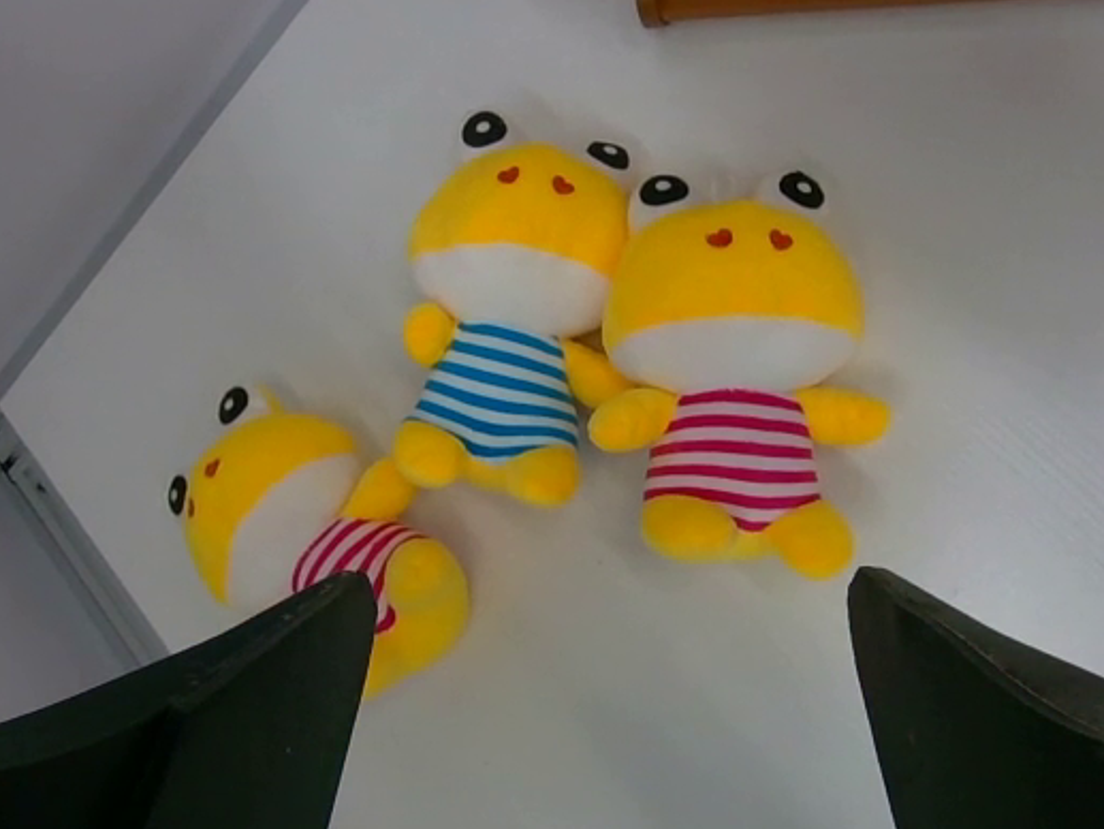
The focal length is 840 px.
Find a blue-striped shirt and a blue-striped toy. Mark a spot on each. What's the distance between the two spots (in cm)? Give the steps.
Blue-striped shirt: pixel (498, 392), depth ~ 41.8 cm
Blue-striped toy: pixel (517, 238), depth ~ 39.6 cm
Gap across the image ~ 7.2 cm
Depth gap = 41.8 - 39.6 = 2.2 cm
Distance = sqrt(gap across the image**2 + depth gap**2) = sqrt(7.2**2 + 2.2**2) = 7.5 cm
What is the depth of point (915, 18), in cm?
42.2
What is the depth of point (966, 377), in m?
0.412
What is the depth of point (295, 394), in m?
0.534
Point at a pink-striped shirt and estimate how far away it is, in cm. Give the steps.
Location: (735, 449)
Edge pixels: (652, 450), (813, 467)
Span in the image = sqrt((813 - 652)**2 + (467 - 450)**2) = 162 px
Actual span ~ 7.6 cm
Depth = focal length * actual span / span in the image = 840 * 7.6 / 162 = 39.4 cm
